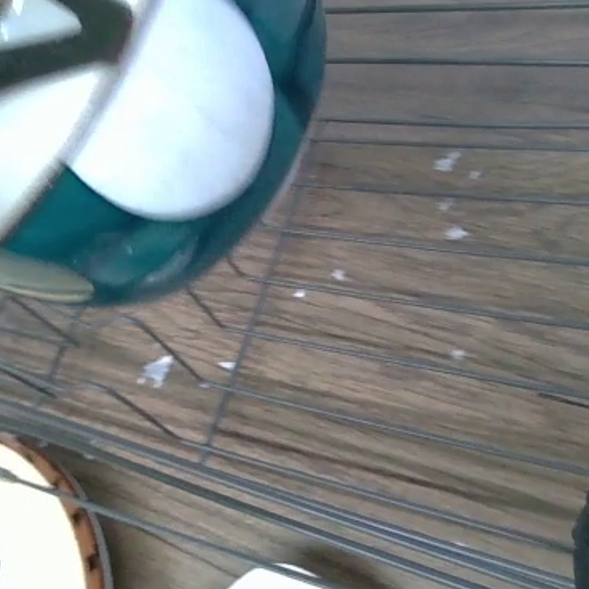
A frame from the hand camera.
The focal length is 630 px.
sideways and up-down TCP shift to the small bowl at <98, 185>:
3.3 centimeters left, then 4.5 centimeters up
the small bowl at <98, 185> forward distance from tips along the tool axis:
3.7 centimeters
